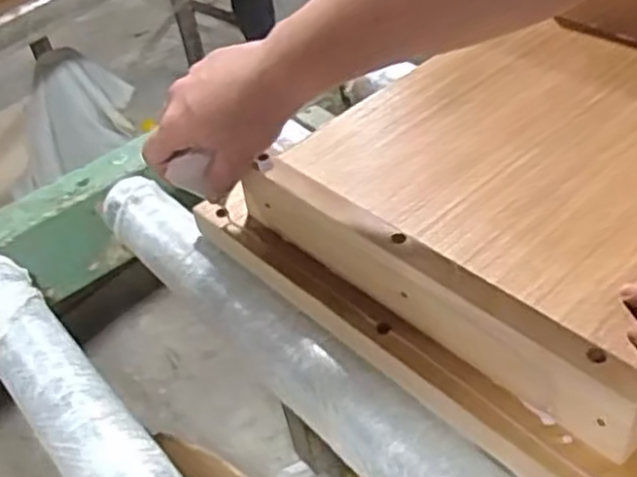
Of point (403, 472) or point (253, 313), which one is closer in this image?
point (403, 472)

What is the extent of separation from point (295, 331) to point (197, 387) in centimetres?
91.8

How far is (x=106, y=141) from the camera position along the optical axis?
1.464 meters

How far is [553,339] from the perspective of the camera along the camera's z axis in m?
0.418

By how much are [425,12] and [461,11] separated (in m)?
0.019

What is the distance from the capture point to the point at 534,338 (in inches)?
16.57

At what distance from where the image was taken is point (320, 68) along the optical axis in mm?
440

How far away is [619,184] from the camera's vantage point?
0.583 m

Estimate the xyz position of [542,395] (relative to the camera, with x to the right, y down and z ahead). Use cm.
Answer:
(12.2, 8.7, 43.7)

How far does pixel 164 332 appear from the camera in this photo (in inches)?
59.49

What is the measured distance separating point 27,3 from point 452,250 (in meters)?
0.785

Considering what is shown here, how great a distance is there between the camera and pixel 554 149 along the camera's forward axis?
0.623 metres

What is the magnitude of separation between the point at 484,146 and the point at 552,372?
261mm

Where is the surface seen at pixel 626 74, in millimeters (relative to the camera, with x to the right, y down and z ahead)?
(266, -143, 688)

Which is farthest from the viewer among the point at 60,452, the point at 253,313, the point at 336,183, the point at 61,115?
the point at 61,115

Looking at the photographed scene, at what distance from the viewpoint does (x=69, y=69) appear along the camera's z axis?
1.378 m

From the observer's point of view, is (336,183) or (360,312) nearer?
(360,312)

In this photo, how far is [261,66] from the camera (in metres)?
0.457

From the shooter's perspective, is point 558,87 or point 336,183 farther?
point 558,87

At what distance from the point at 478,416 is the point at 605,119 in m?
0.311

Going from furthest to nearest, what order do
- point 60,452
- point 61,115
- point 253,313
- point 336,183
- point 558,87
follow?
point 61,115
point 558,87
point 336,183
point 253,313
point 60,452

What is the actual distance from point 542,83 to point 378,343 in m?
0.326

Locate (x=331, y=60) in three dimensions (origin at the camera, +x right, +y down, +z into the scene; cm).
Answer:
(0.7, -10.1, 43.4)
